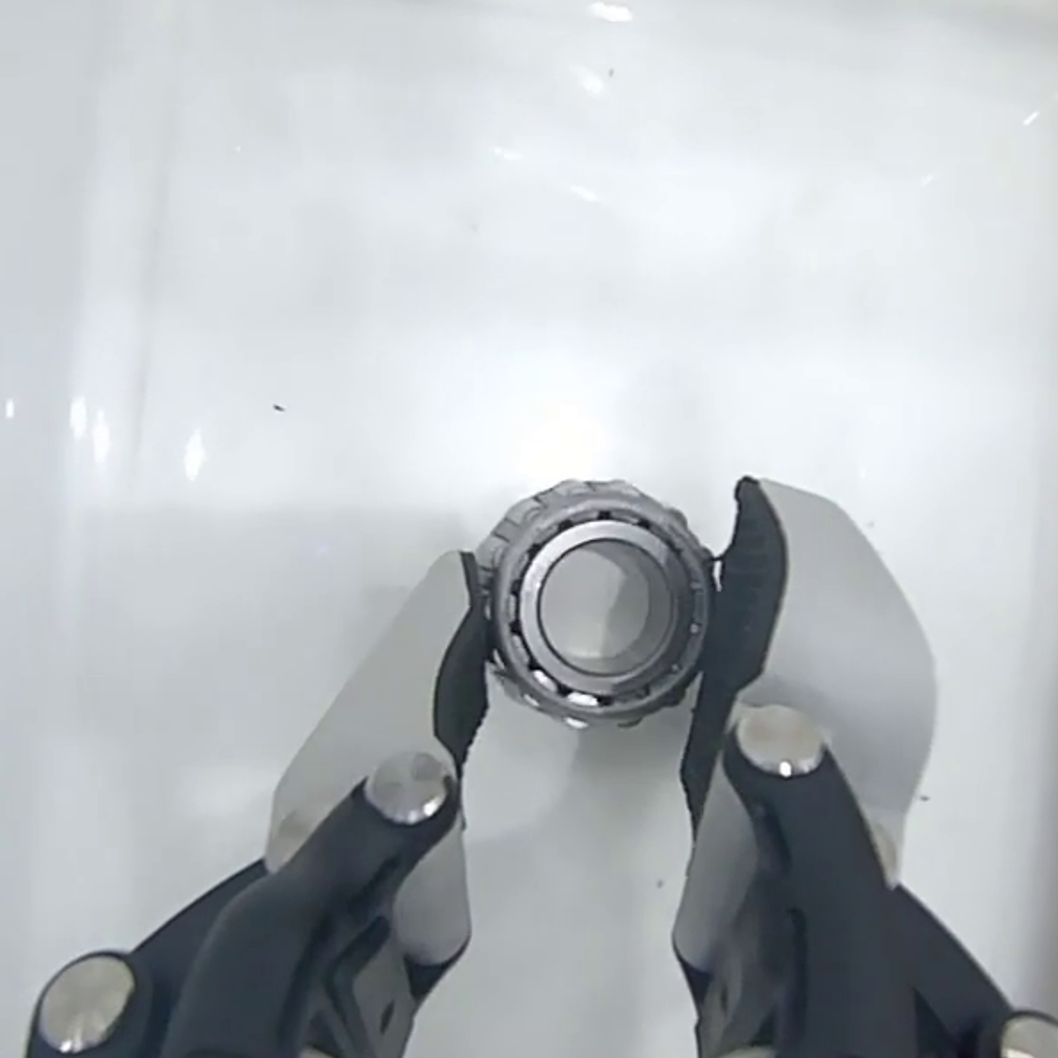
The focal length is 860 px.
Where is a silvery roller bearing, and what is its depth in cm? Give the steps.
Location: (601, 581)
Edge pixels: (594, 483), (594, 720)
Size in the image = 720 − 483 = 237 px
True size ≈ 3.4 cm
Depth = focal length × true size / size in the image = 860 × 3.4 / 237 = 12.3 cm
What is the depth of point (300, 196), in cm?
13.4
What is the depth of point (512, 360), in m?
0.137
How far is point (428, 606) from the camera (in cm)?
11.4
